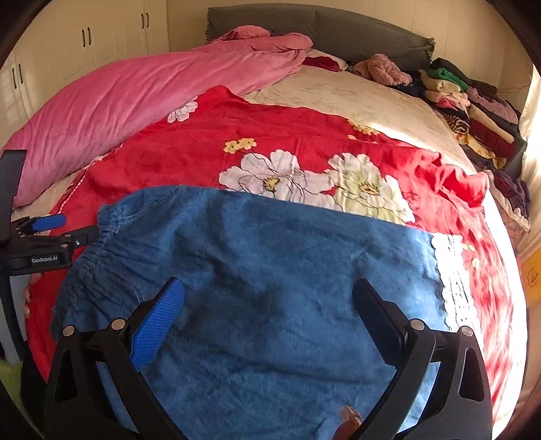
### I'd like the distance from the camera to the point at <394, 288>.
18.8cm

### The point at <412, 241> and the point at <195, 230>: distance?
26.8cm

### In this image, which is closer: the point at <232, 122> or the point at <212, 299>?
the point at <212, 299>

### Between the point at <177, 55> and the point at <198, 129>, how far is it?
34.3cm

